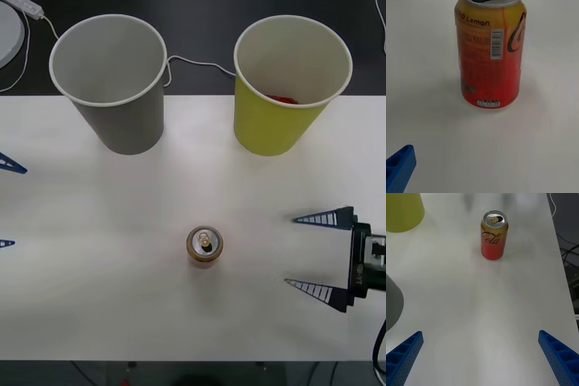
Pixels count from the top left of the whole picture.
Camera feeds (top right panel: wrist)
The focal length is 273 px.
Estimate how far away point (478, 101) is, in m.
0.284
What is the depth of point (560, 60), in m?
0.377
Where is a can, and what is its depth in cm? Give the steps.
Position in the image: (491, 48)
Edge pixels: (457, 44), (522, 44)
Size in pixels = 522 - 457 = 65 px
Physical size ≈ 6.1 cm
Depth = focal length · physical size / size in pixels = 273 · 6.1 / 65 = 25.6 cm
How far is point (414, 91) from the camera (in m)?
0.302
